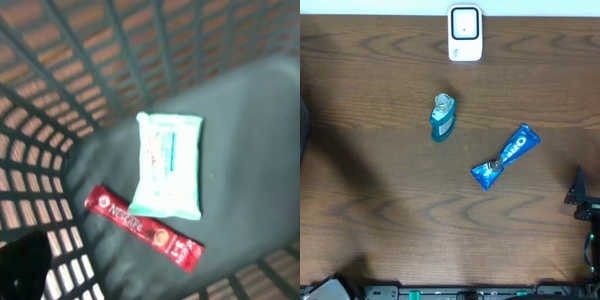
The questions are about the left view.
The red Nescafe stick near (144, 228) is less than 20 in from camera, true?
yes
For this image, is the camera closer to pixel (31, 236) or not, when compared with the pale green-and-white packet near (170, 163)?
yes
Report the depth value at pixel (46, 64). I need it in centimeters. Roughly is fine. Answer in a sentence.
Looking through the camera, pixel (46, 64) is about 23 cm away.
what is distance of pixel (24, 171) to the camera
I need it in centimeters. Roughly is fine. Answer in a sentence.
Looking through the camera, pixel (24, 171) is about 29 cm away.
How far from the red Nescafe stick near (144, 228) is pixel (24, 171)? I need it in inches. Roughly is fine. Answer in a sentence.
distance from pixel (24, 171) to the red Nescafe stick near (144, 228) is roughly 6 in
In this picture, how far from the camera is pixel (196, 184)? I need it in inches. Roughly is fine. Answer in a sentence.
Pixel (196, 184) is at a depth of 13 in.
